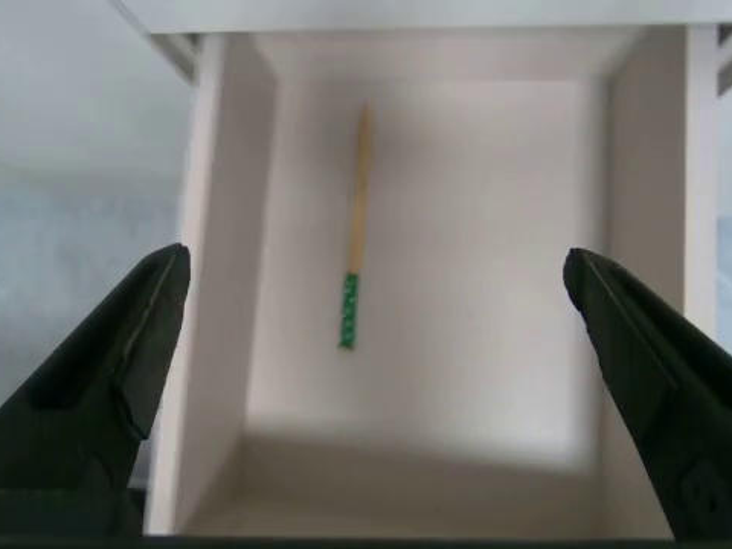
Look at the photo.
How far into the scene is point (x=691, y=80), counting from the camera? 31.0 cm or so.
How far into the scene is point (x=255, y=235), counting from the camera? 45.6 cm or so.
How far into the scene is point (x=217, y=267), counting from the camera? 38.5 cm or so.
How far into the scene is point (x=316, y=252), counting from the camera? 48.0 cm or so.
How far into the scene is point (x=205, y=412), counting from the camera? 38.2 cm or so.
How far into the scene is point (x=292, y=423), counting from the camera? 47.6 cm or so.
